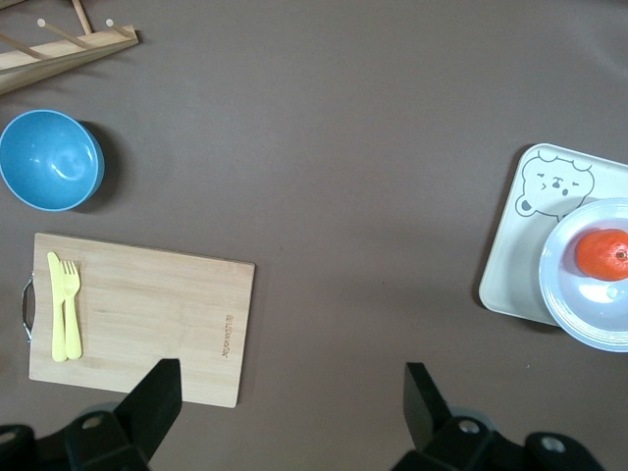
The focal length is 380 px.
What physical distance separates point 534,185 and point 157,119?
0.577m

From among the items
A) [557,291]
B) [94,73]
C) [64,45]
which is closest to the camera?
[64,45]

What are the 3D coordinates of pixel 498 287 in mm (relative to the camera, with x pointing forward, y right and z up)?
(602, 289, -77)

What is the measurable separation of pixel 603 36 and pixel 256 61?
1.669 ft

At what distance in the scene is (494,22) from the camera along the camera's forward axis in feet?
1.794

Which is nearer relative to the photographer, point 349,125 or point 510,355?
point 349,125

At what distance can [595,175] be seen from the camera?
581 mm

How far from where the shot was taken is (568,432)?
2.108 ft

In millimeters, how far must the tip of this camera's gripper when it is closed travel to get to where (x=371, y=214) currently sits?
442

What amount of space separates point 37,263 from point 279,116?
16.81 inches

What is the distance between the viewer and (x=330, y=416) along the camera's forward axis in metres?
0.630

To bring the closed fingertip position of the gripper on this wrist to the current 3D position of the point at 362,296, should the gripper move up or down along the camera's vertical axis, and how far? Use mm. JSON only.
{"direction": "down", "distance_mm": 28}

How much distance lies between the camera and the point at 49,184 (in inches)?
21.60

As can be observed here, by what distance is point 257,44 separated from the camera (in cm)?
54.3

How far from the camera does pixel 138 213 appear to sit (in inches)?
22.64

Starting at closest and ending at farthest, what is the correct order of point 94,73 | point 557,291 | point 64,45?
point 64,45 < point 94,73 < point 557,291

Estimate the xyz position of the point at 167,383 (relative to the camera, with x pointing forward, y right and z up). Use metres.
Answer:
(0.139, -0.055, -0.053)

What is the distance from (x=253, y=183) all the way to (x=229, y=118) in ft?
0.334

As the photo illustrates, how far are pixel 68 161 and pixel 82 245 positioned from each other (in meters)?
0.125

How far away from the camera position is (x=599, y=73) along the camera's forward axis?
1.841 ft

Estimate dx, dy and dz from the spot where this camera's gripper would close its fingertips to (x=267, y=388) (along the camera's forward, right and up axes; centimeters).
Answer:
(45.6, -7.1, -18.0)

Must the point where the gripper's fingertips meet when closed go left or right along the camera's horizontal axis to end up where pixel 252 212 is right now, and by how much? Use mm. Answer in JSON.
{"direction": "left", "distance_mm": 87}

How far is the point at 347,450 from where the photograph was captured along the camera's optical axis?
640 millimetres

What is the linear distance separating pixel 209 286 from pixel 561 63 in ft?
2.042

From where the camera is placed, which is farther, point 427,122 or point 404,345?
point 404,345

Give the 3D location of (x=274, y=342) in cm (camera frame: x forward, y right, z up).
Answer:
(60.9, -6.9, -16.5)
